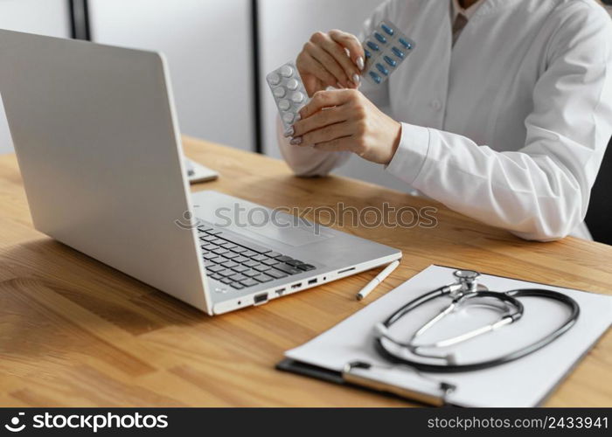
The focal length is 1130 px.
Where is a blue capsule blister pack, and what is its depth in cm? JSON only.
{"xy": [385, 52], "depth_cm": 188.4}
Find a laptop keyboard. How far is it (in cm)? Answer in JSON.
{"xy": [244, 260], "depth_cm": 161.5}
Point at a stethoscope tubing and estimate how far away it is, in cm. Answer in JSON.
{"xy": [488, 363], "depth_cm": 130.3}
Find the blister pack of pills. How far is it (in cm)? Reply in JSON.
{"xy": [288, 93], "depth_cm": 181.3}
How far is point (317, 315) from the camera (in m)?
1.493
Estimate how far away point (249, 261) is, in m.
1.613
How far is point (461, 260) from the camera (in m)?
1.696
